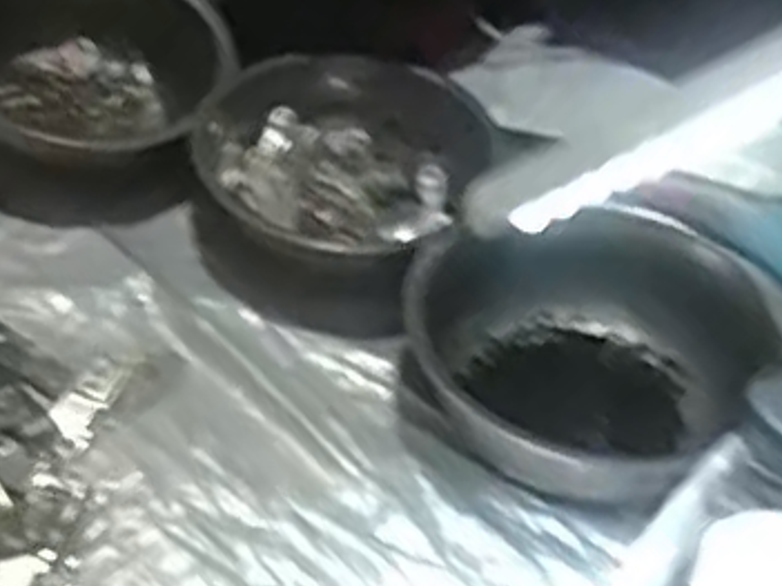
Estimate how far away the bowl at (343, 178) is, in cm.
63.6
